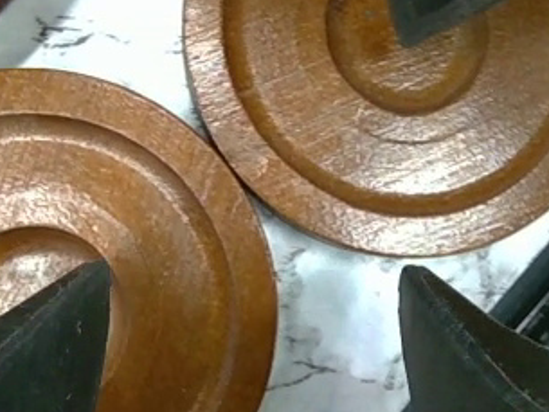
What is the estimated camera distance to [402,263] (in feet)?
0.577

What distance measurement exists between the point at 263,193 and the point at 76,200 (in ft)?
0.138

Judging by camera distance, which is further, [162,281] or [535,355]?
[162,281]

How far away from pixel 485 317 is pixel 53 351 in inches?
2.71

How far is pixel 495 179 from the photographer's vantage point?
0.171 m

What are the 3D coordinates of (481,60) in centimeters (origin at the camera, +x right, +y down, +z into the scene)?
(5.1, -3.6, 17.1)

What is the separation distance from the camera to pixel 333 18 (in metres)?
0.168

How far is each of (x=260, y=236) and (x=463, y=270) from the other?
0.055 meters

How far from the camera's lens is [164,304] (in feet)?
0.524

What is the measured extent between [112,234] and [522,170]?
0.099 meters

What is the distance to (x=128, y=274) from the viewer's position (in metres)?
0.160

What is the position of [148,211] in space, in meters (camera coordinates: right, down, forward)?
(-0.028, 0.001, 0.160)

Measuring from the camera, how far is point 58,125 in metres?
0.158

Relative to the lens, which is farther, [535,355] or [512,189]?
[512,189]

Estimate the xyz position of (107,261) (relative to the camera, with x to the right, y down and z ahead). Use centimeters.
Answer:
(-3.5, 1.2, 15.0)

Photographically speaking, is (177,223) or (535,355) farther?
(177,223)

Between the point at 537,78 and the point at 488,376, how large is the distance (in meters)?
0.108

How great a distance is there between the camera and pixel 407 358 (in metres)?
0.137

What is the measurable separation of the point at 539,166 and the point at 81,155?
0.109 meters

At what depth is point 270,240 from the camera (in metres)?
0.172

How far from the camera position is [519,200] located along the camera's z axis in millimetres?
170
